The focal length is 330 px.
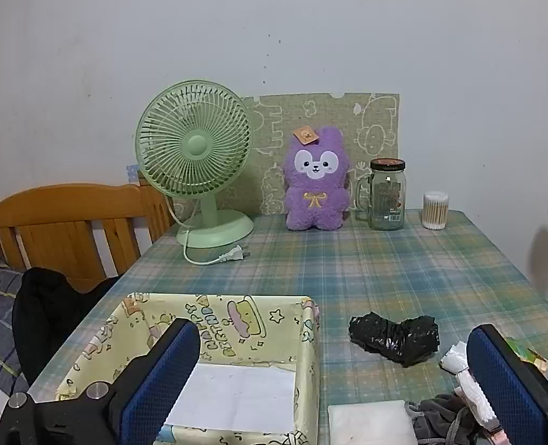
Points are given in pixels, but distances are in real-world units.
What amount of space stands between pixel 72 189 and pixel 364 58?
84.1cm

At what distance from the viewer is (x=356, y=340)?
36.2 cm

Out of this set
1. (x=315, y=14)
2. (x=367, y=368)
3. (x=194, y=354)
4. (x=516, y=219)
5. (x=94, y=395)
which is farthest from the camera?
(x=516, y=219)

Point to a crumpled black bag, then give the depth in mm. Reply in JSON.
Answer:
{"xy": [395, 336], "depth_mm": 323}

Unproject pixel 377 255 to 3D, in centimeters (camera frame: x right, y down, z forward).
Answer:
(18.0, 5.9, 55.3)

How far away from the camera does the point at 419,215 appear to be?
71.4 cm

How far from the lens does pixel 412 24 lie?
1.936 feet

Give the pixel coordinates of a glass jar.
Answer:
(386, 197)

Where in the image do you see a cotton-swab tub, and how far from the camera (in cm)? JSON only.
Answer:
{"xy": [435, 210], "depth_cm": 61.8}

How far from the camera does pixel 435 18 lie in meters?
0.574

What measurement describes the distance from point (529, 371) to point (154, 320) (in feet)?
1.095

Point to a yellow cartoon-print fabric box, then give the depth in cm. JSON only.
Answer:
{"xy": [242, 437], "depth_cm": 16.1}

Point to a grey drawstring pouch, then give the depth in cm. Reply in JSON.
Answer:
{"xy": [445, 423], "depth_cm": 20.5}

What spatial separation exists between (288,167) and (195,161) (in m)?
0.216

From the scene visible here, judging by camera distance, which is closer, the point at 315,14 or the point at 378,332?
the point at 378,332

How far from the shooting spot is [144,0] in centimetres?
64.0

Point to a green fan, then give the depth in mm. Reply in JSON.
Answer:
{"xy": [196, 165], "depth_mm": 558}

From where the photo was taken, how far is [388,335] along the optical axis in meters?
0.327

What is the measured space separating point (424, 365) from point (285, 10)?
71.8 centimetres

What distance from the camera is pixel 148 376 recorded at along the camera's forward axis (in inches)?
3.18

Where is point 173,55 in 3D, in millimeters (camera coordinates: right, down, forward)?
(-253, -391, 688)

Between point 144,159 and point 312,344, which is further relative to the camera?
point 144,159

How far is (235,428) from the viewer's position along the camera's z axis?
25.6 centimetres
